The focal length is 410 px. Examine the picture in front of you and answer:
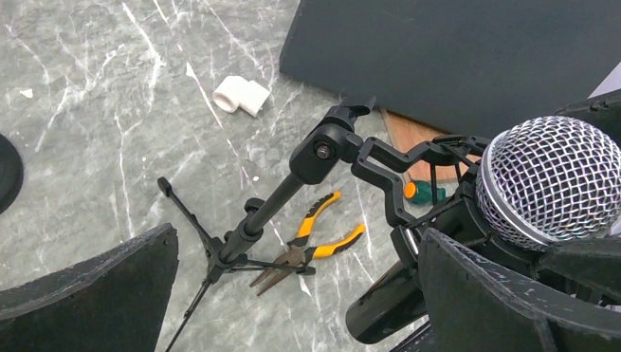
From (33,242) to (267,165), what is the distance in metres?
0.256

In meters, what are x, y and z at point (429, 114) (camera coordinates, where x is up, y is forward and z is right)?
(0.090, 0.601, 0.175)

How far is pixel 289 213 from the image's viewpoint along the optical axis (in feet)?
1.638

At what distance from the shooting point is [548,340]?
6.6 centimetres

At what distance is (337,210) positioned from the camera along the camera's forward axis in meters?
0.527

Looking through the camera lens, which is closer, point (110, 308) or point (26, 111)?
point (110, 308)

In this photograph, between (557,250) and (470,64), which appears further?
(470,64)

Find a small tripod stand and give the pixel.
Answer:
[237,241]

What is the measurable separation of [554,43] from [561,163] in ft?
1.629

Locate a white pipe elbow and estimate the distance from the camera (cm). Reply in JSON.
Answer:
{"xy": [240, 97], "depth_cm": 50.6}

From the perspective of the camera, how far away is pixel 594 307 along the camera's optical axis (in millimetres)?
80

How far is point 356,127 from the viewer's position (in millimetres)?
596

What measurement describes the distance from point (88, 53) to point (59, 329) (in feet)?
1.596

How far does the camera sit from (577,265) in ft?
0.434

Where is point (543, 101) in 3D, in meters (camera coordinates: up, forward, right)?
(0.110, 0.597, 0.343)

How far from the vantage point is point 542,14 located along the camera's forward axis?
20.31 inches

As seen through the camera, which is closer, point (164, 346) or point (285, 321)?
point (164, 346)

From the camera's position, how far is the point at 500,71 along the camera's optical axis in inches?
22.19

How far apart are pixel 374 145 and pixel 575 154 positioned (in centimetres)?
7.9
